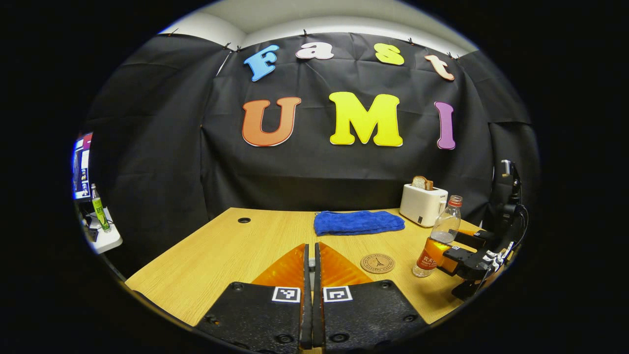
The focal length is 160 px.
Operator: So how far away from us is the folded blue towel near 358,222 in this picture (inches)? Round it.
Robot: 20
Operator: From where the camera stands, is the round cork coaster near 377,263 or the white toaster near 422,204 closer?
Robot: round cork coaster
Operator: Let me check the distance from the white toaster near 422,204 to the round cork coaster near 377,263. Report lengths in inches. Round it.
Robot: 13
Operator: How far away from the viewer does pixel 356,83 sit (inches)? Round it.
Robot: 24
